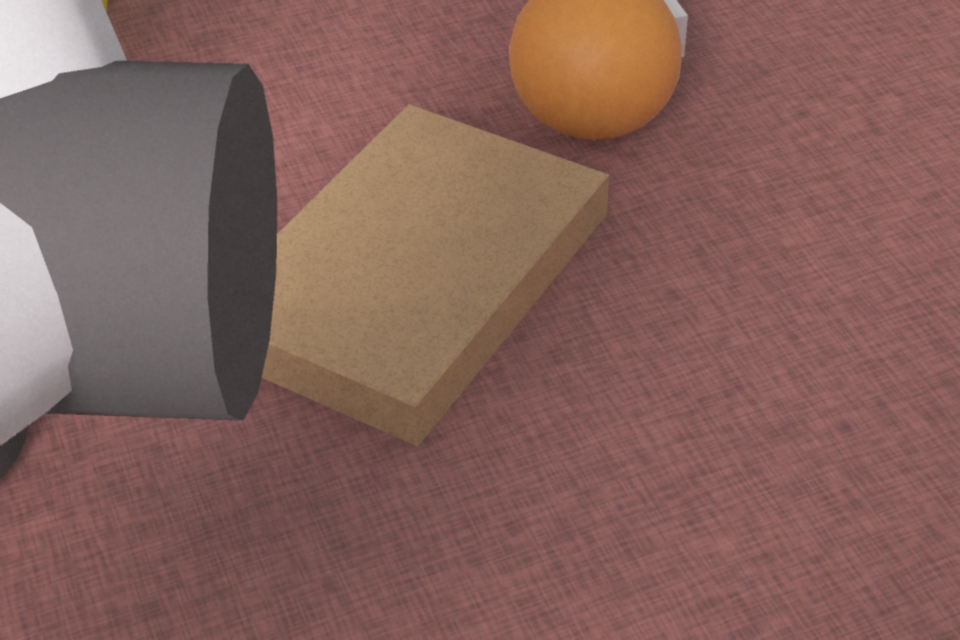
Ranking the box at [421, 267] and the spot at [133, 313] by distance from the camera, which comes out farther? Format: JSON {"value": "box at [421, 267]"}
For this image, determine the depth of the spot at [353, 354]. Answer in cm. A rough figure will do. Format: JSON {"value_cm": 58}
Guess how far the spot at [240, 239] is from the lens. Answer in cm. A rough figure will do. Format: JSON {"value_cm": 29}
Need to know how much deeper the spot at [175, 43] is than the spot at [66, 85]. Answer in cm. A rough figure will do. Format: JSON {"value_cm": 47}
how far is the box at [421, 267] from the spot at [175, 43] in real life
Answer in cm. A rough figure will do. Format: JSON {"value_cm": 21}
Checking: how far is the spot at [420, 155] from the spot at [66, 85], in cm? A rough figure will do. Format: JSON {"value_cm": 38}
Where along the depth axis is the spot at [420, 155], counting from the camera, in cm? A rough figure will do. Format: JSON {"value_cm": 66}
